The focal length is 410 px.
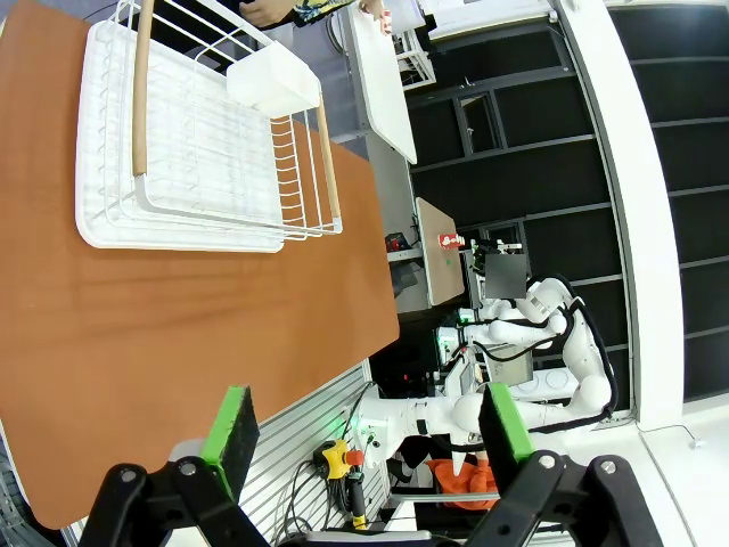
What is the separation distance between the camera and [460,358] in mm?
2419

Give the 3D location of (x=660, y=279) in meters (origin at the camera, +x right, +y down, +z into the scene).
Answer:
(3.437, -0.002, 3.935)

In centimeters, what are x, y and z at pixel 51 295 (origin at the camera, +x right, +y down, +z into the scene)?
(-31.6, 1.6, 33.5)

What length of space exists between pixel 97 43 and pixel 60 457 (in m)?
0.49

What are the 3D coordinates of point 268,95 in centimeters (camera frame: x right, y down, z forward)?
(-15.4, -29.8, 61.0)

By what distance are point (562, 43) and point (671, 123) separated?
174.5 centimetres

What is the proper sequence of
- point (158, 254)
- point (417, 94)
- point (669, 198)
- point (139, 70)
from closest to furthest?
point (139, 70)
point (158, 254)
point (669, 198)
point (417, 94)

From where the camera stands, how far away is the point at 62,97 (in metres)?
0.35

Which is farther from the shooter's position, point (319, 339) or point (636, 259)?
point (636, 259)

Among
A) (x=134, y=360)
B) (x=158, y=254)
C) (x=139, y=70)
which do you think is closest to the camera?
(x=139, y=70)

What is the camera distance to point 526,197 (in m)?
4.70

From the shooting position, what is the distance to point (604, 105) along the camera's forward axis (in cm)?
405.5

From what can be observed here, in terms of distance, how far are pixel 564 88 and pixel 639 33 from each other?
4.583 ft

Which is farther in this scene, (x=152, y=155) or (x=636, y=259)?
(x=636, y=259)

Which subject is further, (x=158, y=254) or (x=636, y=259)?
(x=636, y=259)

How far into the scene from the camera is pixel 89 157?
39.2 cm

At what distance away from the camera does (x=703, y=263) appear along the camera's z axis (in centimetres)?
373.2

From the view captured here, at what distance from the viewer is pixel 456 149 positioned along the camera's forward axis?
16.419ft

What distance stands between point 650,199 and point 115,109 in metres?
5.12

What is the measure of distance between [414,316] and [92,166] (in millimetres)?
2197

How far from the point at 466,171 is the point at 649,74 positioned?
9.196 ft

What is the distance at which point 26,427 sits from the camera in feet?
0.91

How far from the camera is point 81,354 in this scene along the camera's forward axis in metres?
0.36
